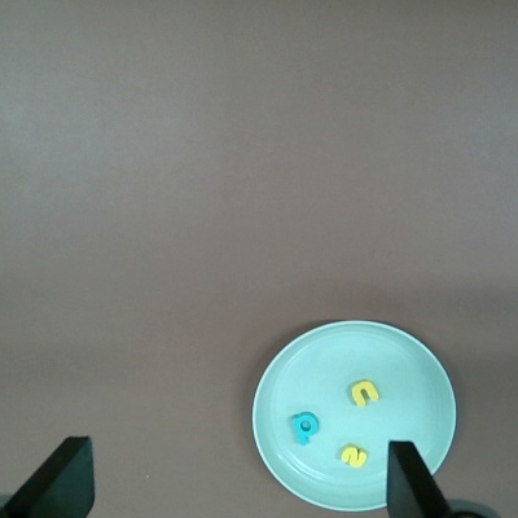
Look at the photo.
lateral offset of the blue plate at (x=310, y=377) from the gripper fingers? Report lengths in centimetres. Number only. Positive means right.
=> +4.6
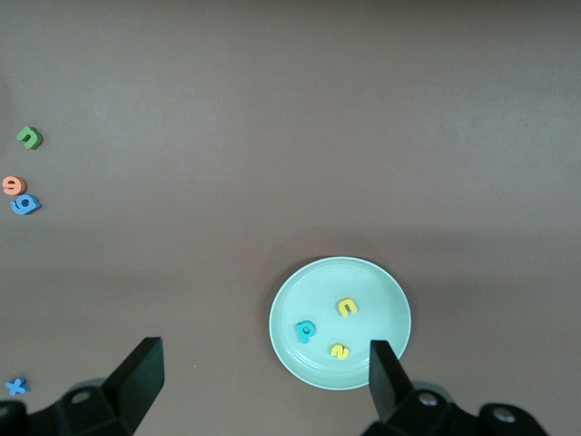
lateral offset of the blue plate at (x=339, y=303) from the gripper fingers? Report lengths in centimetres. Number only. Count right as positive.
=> +8.1
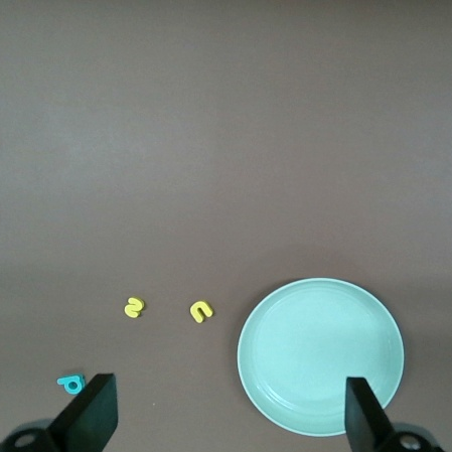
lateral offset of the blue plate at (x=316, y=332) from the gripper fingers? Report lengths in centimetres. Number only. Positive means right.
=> +8.3
